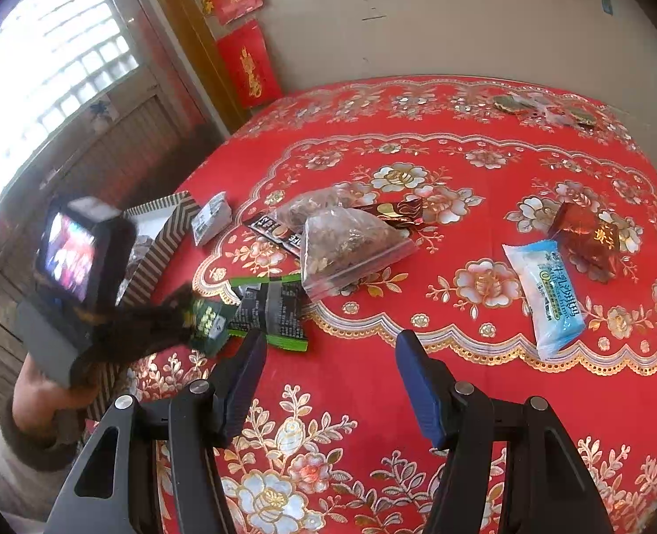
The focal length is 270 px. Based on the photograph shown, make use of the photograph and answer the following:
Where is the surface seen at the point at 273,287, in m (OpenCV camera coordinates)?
(-0.041, 0.015, 0.199)

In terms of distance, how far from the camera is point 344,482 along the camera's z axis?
4.88 inches

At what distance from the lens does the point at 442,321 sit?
0.168 m

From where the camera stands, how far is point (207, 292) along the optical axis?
252 millimetres

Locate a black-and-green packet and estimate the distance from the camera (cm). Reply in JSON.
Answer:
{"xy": [272, 308], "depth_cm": 18.9}

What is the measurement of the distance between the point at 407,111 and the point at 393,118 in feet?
0.104

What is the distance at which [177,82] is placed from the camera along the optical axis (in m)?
0.543

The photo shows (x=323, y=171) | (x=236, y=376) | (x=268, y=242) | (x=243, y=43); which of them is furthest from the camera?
(x=243, y=43)

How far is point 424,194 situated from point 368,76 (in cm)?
48.4

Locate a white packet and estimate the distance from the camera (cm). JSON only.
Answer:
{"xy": [210, 219], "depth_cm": 29.1}

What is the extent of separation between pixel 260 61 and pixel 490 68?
569 mm

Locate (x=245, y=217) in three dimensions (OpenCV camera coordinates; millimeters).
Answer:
(-98, -59, 307)

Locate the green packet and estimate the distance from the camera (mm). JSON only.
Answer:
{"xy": [208, 321], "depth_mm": 212}

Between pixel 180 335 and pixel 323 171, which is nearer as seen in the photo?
pixel 180 335

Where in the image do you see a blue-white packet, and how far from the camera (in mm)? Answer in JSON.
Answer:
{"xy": [545, 291], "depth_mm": 130}

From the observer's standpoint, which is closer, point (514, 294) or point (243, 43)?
point (514, 294)

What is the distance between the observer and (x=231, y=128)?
0.724 metres

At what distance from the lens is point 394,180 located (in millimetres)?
268

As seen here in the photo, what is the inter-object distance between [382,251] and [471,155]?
0.181m

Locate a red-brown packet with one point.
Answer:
(589, 238)

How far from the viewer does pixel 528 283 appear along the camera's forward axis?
14.6 cm

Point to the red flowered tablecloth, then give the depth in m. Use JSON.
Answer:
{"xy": [341, 401], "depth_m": 0.157}

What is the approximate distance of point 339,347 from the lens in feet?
0.592
